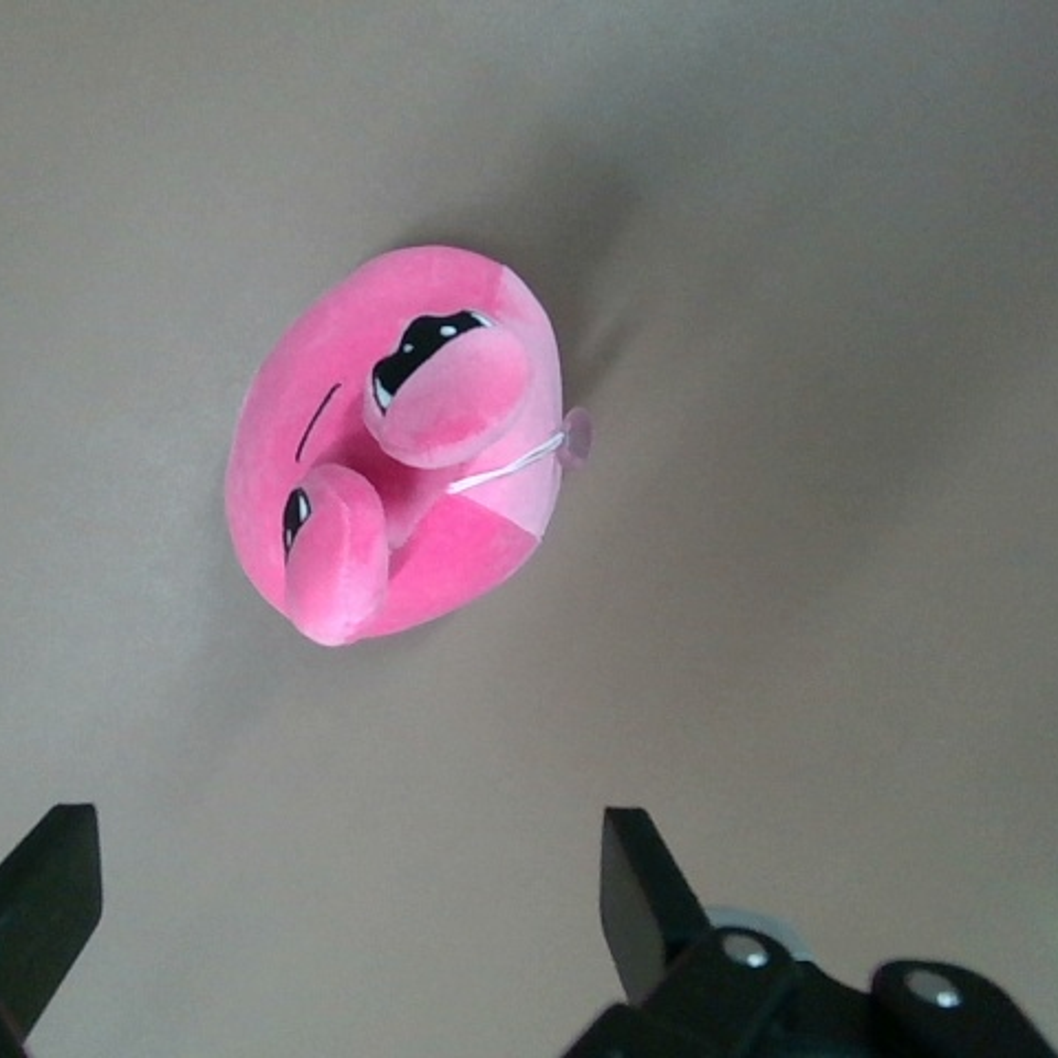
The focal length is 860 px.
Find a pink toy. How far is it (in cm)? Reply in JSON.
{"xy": [389, 479], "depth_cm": 30.8}
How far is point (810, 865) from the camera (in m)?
0.54
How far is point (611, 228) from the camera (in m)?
0.44
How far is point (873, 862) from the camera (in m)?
0.54
